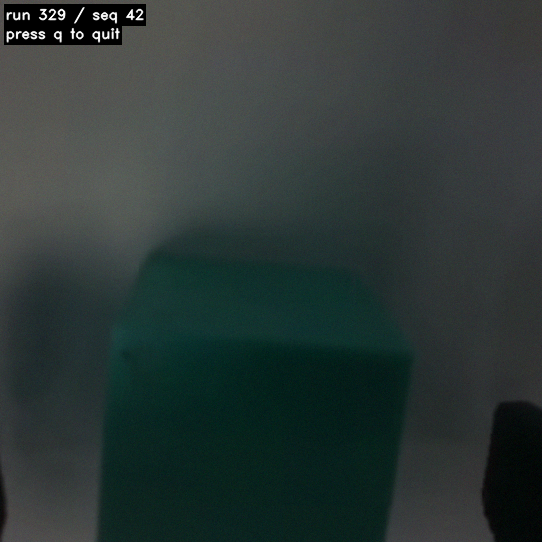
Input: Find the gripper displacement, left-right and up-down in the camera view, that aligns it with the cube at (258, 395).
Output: Right by 3 millimetres, up by 19 millimetres
